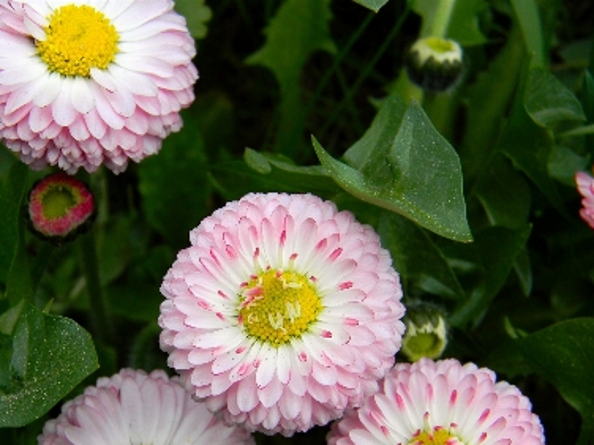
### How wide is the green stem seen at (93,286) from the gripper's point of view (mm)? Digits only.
3

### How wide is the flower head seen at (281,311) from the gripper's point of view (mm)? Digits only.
38

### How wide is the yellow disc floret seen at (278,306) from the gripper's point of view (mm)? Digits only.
13

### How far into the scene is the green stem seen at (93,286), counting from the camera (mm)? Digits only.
298

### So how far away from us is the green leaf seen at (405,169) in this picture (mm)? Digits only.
244

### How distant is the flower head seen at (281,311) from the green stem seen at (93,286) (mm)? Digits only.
65

